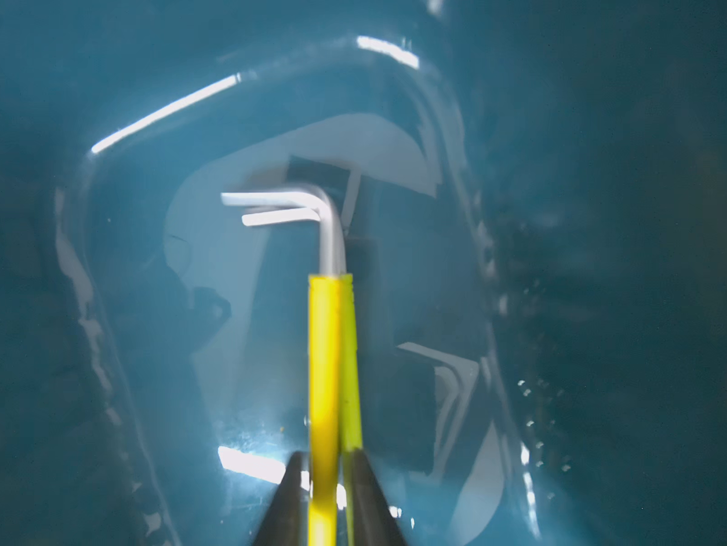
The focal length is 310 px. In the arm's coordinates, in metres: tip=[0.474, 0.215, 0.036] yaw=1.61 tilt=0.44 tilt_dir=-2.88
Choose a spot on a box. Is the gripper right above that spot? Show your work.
Box: pixel (45, 283)
Where the gripper would land: (330, 460)
Gap right in the picture ≈ -0.095 m
Gap up in the picture ≈ 0.051 m
Picture right, in the arm's axes = (cos(yaw), sin(yaw)) = (cos(1.61), sin(1.61)) = (-0.039, 0.999)
Picture up, in the arm's axes = (-sin(yaw), cos(yaw)) = (-0.999, -0.039)
Move = gap right × picture right + gap up × picture up = -0.095 × (-0.039, 0.999) + 0.051 × (-0.999, -0.039) = (-0.047, -0.097) m
Target = tip + move = (0.474, 0.215) + (-0.047, -0.097) = (0.427, 0.118) m
Length of the move = √((-0.047)² + (-0.097)²) = 0.108 m
Lined up (within 0.02 m)? 0.108 ≥ 0.02, so no
